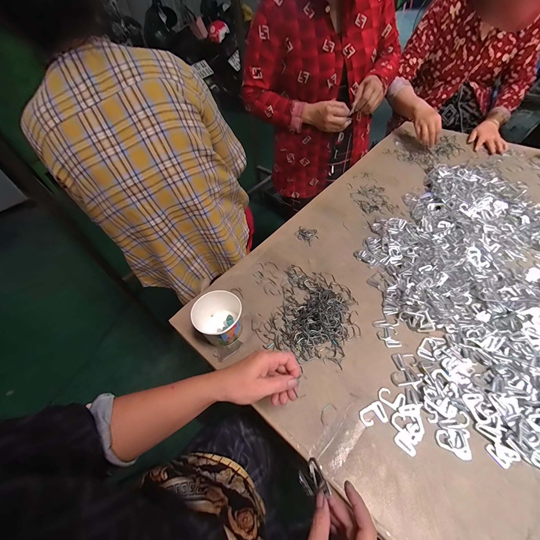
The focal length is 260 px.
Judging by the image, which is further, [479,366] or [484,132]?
[484,132]

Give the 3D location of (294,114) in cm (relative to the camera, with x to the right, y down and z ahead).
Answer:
(7.6, -48.0, 79.3)

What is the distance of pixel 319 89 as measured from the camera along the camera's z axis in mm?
768

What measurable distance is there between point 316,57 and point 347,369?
808mm

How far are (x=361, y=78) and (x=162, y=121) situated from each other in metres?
0.649

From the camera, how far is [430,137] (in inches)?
35.00

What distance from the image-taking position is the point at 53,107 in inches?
18.77

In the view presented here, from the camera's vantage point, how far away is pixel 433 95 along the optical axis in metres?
1.118

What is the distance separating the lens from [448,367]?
449 mm

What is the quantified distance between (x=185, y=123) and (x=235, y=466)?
0.649 meters

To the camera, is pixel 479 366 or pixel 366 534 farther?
pixel 479 366

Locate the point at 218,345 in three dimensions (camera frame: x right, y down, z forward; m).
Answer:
(-0.102, 0.151, 0.509)

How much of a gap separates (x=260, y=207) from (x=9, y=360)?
205.6cm

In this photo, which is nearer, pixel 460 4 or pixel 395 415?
pixel 395 415

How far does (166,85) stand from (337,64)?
0.519m

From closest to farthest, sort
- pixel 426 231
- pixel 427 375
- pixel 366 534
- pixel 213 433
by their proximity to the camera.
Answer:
pixel 366 534
pixel 427 375
pixel 213 433
pixel 426 231

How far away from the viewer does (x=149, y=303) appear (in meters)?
1.879

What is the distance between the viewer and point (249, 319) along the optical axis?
54.6 cm

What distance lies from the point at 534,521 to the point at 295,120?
951 mm

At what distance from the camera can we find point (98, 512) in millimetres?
206

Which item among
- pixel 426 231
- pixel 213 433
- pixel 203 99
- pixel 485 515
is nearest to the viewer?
pixel 485 515

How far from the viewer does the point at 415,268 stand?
0.588 metres

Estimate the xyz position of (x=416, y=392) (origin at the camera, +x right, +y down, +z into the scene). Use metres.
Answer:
(0.245, 0.205, 0.429)
